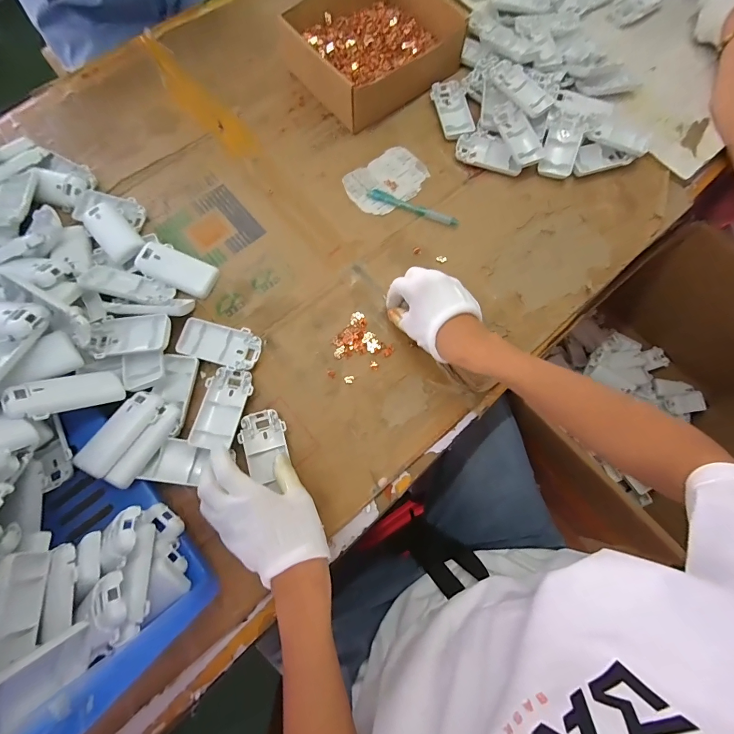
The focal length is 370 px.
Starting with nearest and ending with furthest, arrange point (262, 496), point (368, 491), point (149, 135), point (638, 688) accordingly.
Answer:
point (638, 688)
point (262, 496)
point (368, 491)
point (149, 135)

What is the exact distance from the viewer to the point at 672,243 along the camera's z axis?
65.6 centimetres

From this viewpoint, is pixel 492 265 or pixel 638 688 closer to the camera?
pixel 638 688

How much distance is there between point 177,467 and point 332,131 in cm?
49.7

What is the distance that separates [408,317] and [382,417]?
0.121 m

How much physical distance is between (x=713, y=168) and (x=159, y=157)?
799 mm

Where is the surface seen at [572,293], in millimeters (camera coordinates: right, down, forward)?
(268, -96, 484)

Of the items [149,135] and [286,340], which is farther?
[149,135]

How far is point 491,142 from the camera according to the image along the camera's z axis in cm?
52.0

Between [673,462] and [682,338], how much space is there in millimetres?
624

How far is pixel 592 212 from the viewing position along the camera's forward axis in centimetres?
51.8

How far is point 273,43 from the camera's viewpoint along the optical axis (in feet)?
1.875

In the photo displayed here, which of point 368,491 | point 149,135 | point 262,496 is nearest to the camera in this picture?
point 262,496

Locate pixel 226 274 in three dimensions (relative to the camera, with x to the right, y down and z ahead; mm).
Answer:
(-180, -118, 471)

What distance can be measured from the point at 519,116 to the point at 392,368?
0.399 metres

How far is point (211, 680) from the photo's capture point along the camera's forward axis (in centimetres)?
36.7

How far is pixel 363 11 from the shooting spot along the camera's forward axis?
1.841ft

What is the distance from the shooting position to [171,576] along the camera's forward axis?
0.341 metres

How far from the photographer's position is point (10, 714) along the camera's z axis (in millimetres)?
239

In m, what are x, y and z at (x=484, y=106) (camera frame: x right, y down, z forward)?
(0.165, -0.366, 0.519)

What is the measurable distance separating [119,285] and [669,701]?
0.584 meters

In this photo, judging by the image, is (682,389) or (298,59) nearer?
(298,59)

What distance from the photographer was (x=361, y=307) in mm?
468
